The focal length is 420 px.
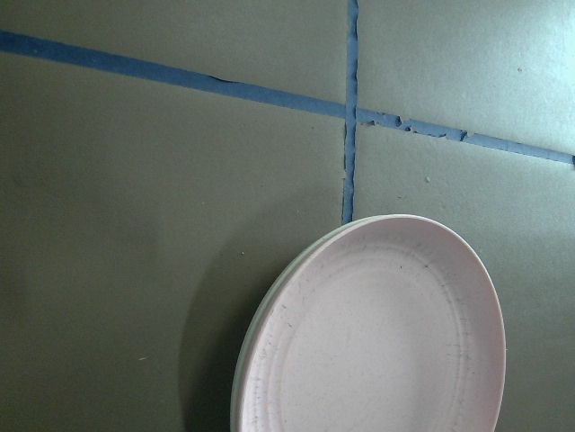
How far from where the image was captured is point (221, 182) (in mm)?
253

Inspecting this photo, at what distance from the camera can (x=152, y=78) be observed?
0.232 metres

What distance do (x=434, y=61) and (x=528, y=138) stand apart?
143 millimetres

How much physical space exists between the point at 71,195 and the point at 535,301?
424mm

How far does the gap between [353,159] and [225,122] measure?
99 mm

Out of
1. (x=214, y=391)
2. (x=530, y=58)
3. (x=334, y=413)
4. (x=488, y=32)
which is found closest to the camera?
(x=214, y=391)

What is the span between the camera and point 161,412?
0.235 meters

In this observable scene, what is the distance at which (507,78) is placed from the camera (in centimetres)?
39.3

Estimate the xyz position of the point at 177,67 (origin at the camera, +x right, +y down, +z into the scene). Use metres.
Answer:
(-0.063, -0.086, 0.239)

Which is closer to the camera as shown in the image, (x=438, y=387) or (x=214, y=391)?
(x=214, y=391)

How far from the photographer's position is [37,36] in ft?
0.673

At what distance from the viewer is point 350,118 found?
0.987ft

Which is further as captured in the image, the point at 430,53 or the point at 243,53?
the point at 430,53

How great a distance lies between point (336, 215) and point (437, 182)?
0.107 meters

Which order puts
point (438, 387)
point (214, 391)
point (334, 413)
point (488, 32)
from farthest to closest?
point (488, 32), point (438, 387), point (334, 413), point (214, 391)

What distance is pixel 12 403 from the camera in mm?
200

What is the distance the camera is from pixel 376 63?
1.027 ft

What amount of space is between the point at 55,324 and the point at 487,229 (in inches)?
13.58

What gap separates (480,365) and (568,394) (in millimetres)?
204

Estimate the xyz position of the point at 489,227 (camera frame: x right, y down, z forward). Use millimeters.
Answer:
(183, 8, 380)

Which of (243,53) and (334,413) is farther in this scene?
(334,413)

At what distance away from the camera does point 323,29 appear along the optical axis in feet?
0.948

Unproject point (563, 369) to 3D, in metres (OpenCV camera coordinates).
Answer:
(0.295, 0.161, 0.444)
